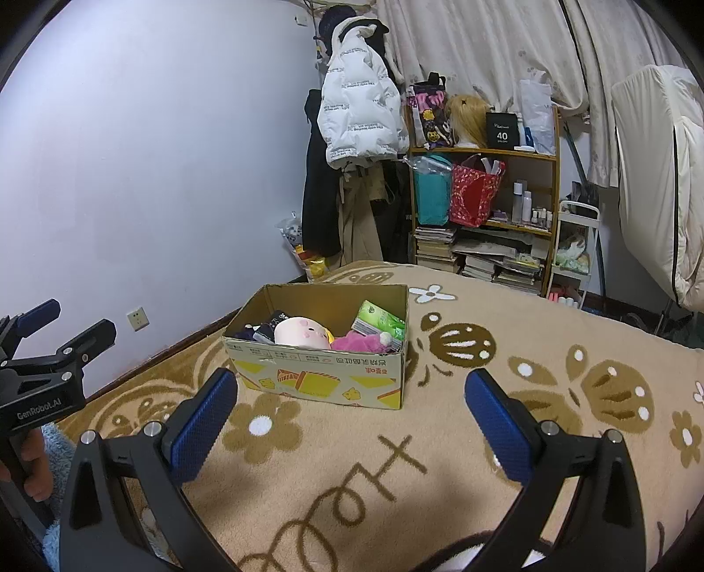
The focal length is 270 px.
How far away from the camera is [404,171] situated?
1.33 meters

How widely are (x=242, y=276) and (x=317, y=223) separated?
0.48 m

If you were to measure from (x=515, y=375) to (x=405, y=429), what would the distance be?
19.1cm

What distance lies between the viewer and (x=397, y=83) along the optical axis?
1.07 metres

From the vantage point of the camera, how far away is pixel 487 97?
3.052ft

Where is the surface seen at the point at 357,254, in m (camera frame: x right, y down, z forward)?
(0.028, -0.196, 1.414)

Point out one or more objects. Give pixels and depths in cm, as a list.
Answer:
- open cardboard box (320,377): 33.3 cm
- pale pink round plush (302,331): 34.0 cm
- patterned carpet (439,466): 25.6 cm
- green tissue pack (378,319): 38.1 cm

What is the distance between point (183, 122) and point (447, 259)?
1.41 meters

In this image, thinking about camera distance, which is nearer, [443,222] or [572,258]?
[572,258]

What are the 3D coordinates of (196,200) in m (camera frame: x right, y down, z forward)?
(-0.705, -0.415, 1.041)

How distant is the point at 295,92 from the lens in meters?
1.21

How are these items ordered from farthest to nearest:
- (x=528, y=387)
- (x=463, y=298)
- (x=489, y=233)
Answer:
(x=489, y=233), (x=463, y=298), (x=528, y=387)

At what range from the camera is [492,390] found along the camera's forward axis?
84 millimetres

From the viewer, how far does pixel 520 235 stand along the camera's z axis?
104.6 cm

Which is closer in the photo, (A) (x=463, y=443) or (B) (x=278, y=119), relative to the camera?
(A) (x=463, y=443)

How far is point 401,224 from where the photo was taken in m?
1.39

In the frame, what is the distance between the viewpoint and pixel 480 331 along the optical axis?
1.476ft

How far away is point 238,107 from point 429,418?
144.7 cm
